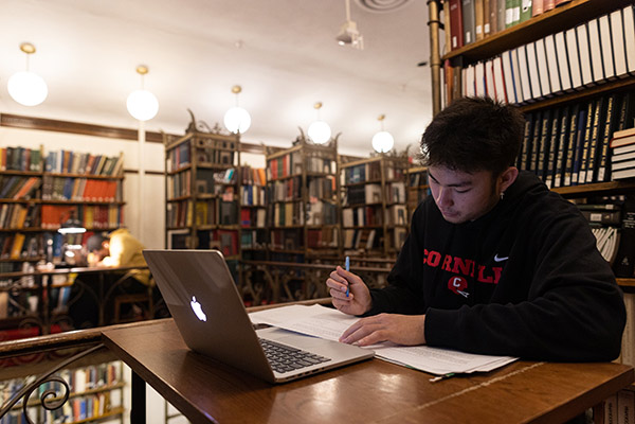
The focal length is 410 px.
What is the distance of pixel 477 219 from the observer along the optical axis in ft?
3.30

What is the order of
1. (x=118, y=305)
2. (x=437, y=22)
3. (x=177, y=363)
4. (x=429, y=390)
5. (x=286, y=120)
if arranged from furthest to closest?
(x=286, y=120) > (x=118, y=305) > (x=437, y=22) > (x=177, y=363) > (x=429, y=390)

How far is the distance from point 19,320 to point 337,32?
16.8ft

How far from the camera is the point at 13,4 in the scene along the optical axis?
429 cm

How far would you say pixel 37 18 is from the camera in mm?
4500

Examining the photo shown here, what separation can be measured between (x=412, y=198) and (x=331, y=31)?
2815mm

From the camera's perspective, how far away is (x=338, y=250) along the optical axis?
228 inches

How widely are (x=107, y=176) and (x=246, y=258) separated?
240cm

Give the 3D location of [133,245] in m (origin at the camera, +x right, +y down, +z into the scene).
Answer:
(-2.02, 0.37, 4.54)

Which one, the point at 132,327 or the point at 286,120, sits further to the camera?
the point at 286,120

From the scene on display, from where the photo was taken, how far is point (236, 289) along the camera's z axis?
1.73ft

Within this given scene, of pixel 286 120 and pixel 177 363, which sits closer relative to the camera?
pixel 177 363

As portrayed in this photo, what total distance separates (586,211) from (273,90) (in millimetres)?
5605

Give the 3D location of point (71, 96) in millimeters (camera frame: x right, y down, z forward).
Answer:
(-3515, -1640, 5891)

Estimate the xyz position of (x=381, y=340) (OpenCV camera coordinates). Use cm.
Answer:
(11, 23, 73)

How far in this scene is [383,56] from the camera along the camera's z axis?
566 cm

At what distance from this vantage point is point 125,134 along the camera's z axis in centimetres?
671

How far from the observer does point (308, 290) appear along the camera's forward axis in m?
3.91

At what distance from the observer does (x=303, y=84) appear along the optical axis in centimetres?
646

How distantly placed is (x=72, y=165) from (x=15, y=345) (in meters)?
5.90

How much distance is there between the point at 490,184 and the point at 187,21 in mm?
4720

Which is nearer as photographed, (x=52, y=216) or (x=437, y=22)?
(x=437, y=22)

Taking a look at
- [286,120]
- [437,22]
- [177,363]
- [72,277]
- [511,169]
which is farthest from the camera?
[286,120]
